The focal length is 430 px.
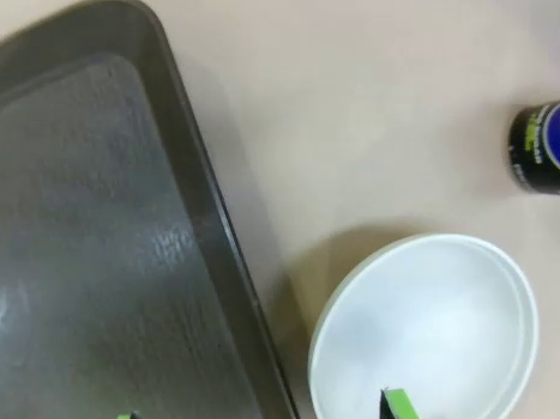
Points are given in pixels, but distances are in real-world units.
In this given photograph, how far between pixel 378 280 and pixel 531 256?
0.127 m

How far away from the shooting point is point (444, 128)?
0.229 meters

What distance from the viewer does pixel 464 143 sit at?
0.233 metres

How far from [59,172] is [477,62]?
234 millimetres

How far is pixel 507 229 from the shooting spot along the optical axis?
24.7 centimetres

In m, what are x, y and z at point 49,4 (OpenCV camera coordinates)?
(-0.112, -0.107, 0.181)

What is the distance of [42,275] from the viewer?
0.184 m

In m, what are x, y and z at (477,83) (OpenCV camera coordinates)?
(0.117, -0.075, 0.231)

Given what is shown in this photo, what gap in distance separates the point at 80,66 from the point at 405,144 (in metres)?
0.168

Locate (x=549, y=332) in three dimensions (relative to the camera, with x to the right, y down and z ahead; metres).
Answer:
(0.195, 0.082, 0.261)

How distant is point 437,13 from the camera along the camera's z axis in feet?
0.724

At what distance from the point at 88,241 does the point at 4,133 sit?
0.067 metres

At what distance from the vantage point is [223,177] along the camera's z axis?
0.207 metres

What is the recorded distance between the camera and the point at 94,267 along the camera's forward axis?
0.188 m

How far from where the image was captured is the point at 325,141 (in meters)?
0.217

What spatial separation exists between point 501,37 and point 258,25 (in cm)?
15.2

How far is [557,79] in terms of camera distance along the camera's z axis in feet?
0.812

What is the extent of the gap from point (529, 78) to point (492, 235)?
0.344ft
